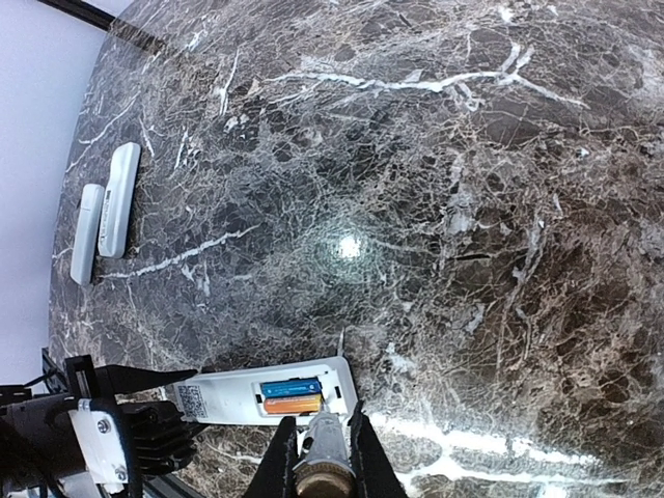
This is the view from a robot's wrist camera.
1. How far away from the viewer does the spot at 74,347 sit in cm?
43.4
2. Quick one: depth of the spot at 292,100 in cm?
24.6
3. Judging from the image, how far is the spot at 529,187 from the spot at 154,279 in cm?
31.6
